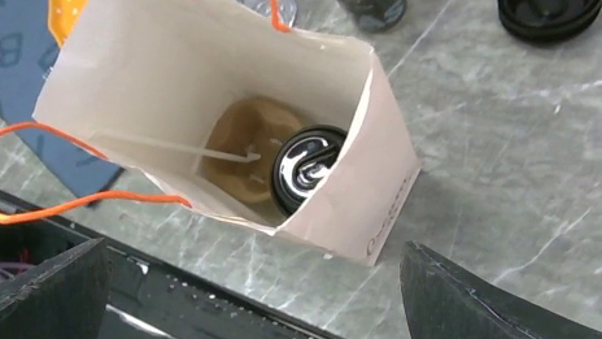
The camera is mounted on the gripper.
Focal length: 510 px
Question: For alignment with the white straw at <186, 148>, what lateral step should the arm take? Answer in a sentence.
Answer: Taken left-right from the claw, the white straw at <186, 148> is located 3.3 inches to the left.

